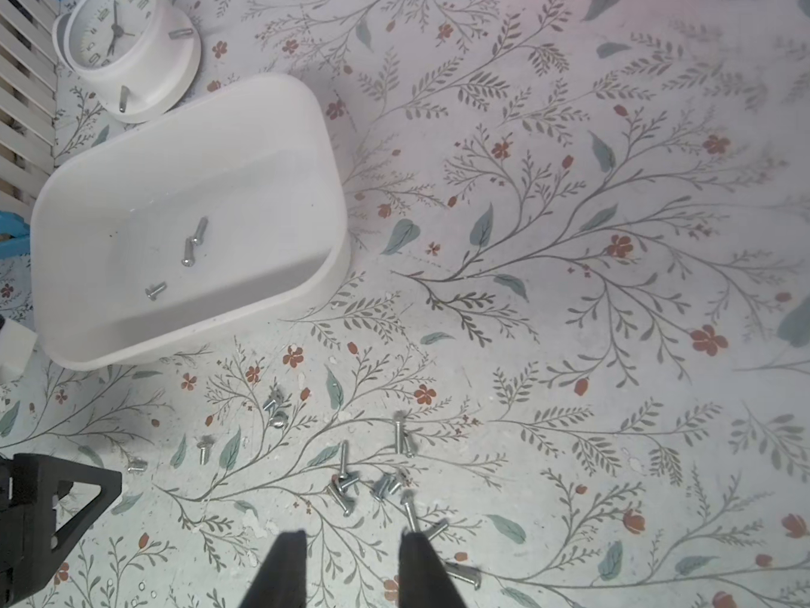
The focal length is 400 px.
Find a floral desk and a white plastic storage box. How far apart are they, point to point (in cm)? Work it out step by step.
Floral desk: pixel (587, 362), depth ≈ 26.9 cm
White plastic storage box: pixel (92, 182), depth ≈ 33.2 cm
Offset in the image plane ≈ 39.5 cm
Depth offset = 33.2 − 26.9 = 6.3 cm
Total distance = √(offset in the image plane² + depth offset²) = √(39.5² + 6.3²) = 40.0 cm
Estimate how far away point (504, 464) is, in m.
0.270
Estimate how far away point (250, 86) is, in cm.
29.3
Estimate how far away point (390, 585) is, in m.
0.273
